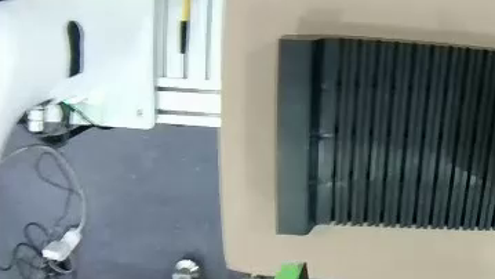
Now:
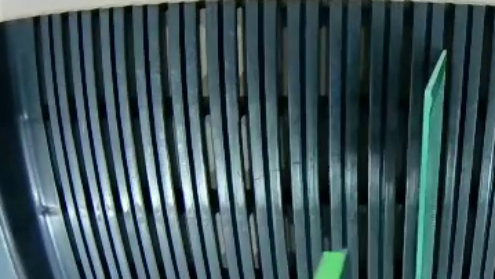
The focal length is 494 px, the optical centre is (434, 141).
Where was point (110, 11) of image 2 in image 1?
[385, 42]
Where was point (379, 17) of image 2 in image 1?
out of view
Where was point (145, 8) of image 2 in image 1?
[403, 43]
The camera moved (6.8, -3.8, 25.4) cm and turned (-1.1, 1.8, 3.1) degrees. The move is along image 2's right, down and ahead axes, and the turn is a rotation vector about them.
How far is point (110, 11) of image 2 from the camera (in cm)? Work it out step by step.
Match in image 1: (385, 42)
Lens distortion: too large to triangulate
Depth by eye ≈ 16.2 cm
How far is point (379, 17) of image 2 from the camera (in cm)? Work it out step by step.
Match in image 1: out of view, so can't triangulate
Depth by eye ≈ 18.3 cm
